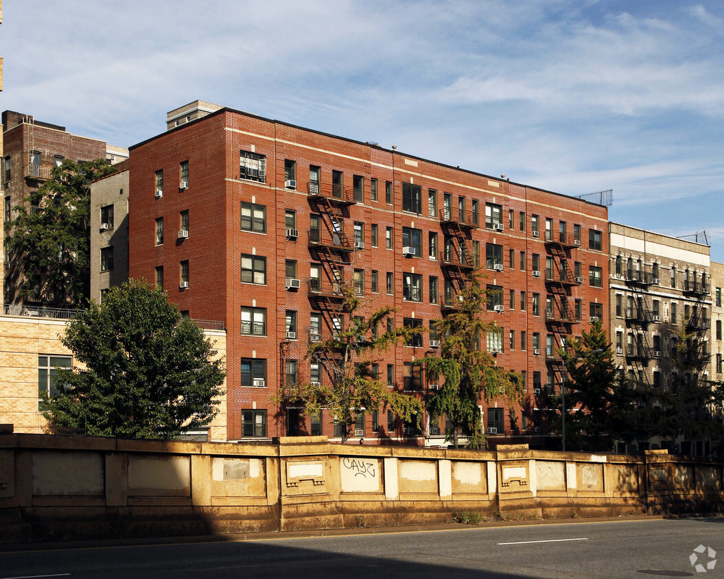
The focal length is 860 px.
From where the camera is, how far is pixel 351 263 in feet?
208

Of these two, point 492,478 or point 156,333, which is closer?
point 492,478

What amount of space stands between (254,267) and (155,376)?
15.8 meters

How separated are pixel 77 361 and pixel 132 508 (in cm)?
3306

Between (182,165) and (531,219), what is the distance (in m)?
33.4

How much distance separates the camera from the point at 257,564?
51.2 feet

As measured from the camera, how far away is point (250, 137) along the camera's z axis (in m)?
58.4

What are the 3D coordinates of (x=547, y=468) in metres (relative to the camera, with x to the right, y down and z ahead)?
(6.09, 5.88, 28.41)

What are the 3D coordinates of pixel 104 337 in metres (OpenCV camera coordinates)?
(-13.12, 2.43, 44.06)

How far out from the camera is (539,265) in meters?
79.2

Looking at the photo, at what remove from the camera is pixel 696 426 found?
68312mm

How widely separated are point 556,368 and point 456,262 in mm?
16261

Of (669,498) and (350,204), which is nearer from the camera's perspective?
(669,498)

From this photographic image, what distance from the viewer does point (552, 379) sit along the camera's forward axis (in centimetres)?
7831

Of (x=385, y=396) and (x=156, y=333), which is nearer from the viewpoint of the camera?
(x=156, y=333)

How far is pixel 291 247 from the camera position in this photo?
2368 inches

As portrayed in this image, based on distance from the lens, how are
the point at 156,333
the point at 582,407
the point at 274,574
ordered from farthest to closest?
the point at 582,407
the point at 156,333
the point at 274,574

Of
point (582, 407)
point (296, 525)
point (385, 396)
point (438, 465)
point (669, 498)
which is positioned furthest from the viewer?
point (582, 407)

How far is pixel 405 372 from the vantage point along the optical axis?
217 feet

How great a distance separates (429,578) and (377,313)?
4279 cm

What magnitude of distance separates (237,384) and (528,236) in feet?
111

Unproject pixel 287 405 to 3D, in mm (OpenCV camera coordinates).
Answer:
(-4949, 7721, 57688)

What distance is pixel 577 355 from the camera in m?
73.1
